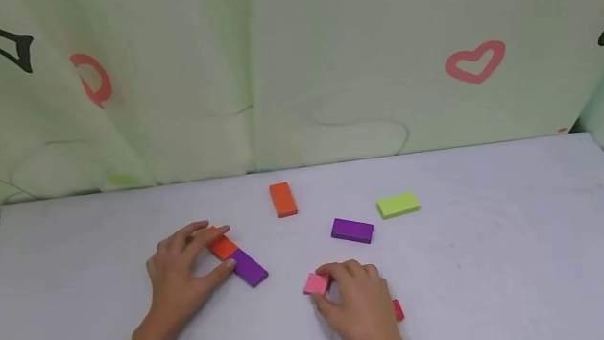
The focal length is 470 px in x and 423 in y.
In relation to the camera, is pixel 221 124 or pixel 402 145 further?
pixel 402 145

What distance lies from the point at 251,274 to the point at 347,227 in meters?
0.16

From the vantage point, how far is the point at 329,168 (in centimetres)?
78.1

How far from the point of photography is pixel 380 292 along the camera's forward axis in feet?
1.94

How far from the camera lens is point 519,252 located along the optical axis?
0.68m

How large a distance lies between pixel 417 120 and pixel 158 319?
48.7 cm

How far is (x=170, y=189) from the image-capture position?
2.514 feet

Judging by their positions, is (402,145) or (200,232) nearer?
(200,232)

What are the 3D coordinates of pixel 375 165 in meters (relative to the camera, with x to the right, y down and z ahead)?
(0.124, -0.009, 0.787)

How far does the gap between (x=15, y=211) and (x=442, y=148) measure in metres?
0.70

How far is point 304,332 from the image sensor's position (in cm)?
61.2

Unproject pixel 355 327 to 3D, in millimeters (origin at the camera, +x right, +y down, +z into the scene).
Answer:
(62, 201, 533)

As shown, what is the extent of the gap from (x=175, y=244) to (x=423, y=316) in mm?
361

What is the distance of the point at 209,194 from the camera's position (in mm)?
752

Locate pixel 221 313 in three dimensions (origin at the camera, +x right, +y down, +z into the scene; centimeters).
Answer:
(-11.0, 21.6, 63.1)

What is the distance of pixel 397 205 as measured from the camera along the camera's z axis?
2.378 feet

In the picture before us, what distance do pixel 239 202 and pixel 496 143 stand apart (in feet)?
1.49

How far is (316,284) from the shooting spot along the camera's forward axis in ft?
2.10

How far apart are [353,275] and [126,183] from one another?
39.4 centimetres

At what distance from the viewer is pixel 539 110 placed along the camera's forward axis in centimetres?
74.5
